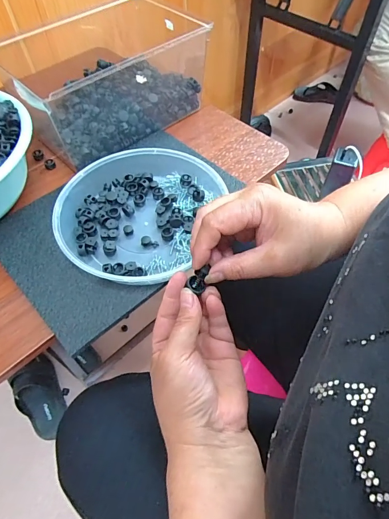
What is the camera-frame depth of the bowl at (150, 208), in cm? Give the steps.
Opposite edges: (59, 194), (227, 193)
Physical size across the view ~ 23.4 cm
Apparent size = sqrt((227 - 59)**2 + (194 - 193)**2) = 168 px
Focal length ~ 350 px
Depth = focal length * physical size / apparent size = 350 * 23.4 / 168 = 48.7 cm
